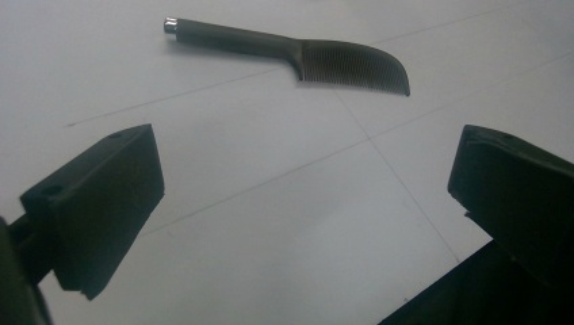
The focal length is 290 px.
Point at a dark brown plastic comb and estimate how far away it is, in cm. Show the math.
Position in the image: (328, 61)
Edges: (178, 40), (406, 73)
Size in pixels = √((406 - 178)² + (73 - 40)²) = 230 px
Physical size ≈ 20.6 cm
Depth = focal length × physical size / size in pixels = 290 × 20.6 / 230 = 26.0 cm
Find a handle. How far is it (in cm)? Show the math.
Position in the image: (207, 35)
Edges: (164, 28), (299, 51)
Size in pixels = √((299 - 164)² + (51 - 28)²) = 137 px
Physical size ≈ 11.3 cm
Depth = focal length × physical size / size in pixels = 290 × 11.3 / 137 = 23.9 cm
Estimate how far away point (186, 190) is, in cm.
18.8
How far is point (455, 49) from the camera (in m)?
0.312
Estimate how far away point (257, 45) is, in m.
0.249
